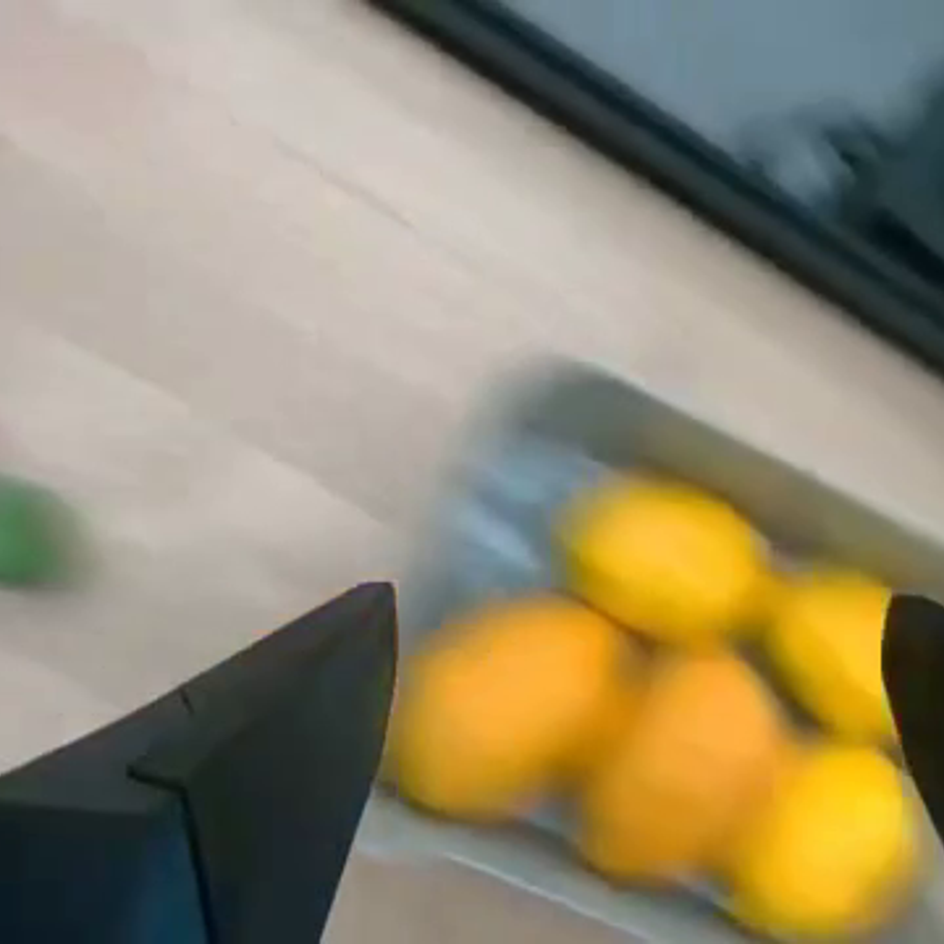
1. lateral offset of the yellow lemon @ (x=824, y=864) from the gripper fingers?
(a) right 0.067 meters
(b) left 0.067 meters
a
2. What is the Euclidean distance from the gripper fingertips to the tray @ (x=580, y=428)?
(a) 0.088 meters
(b) 0.163 meters
b
3. Does pointing the jaws straight at the yellow lemon @ (x=824, y=864) require an upward or a downward shift in the gripper camera image?
(a) down
(b) up
a
4. Along the line the hand is pointing, how far ahead of the fingertips does the yellow lemon @ (x=824, y=864) lie?
(a) 0.104 meters
(b) 0.311 meters
(c) 0.180 meters
(d) 0.538 meters
a
